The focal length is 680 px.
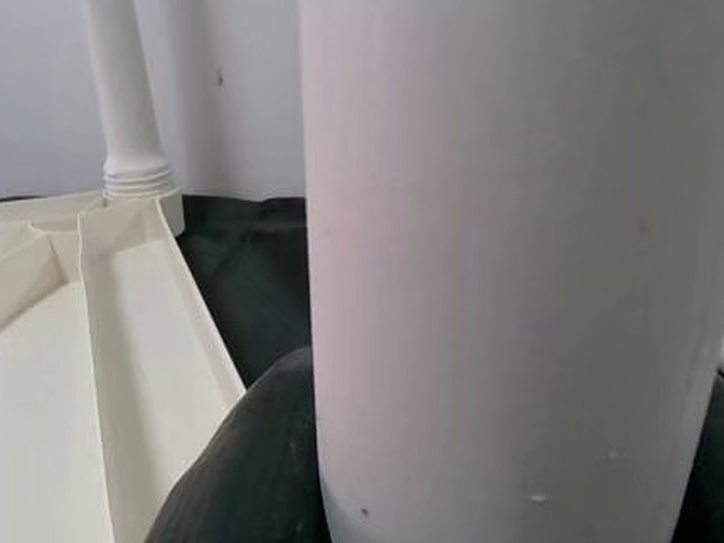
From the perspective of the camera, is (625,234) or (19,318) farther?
(19,318)

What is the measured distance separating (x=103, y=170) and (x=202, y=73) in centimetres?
10.8

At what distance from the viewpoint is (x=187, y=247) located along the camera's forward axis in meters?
0.532

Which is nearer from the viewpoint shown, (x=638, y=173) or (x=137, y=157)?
(x=638, y=173)

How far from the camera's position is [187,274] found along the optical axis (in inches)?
18.80

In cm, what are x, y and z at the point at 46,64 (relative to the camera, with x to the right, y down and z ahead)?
(-23.3, -15.3, 52.8)

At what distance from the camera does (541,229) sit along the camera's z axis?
0.052 m

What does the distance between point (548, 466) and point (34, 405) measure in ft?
1.256

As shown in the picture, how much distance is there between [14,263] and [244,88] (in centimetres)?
21.0

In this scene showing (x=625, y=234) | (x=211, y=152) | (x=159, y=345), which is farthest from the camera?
(x=211, y=152)

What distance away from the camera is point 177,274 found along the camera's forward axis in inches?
19.39

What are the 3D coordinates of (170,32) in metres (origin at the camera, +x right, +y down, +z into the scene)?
(-0.144, -0.180, 0.534)

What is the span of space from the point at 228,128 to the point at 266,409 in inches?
20.04

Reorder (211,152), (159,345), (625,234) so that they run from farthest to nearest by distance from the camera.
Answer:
(211,152), (159,345), (625,234)

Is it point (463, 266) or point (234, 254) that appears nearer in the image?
point (463, 266)

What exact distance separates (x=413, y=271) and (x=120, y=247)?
51.4 cm

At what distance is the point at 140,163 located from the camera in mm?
494

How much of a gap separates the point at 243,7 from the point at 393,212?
51.8cm

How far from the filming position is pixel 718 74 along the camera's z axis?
2.02 inches

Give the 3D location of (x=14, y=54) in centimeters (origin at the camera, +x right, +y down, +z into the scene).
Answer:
(-25.5, -15.9, 52.8)

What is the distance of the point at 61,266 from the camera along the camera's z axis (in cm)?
52.1

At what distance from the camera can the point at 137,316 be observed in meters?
0.456

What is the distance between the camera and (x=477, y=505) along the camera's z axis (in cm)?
5.4
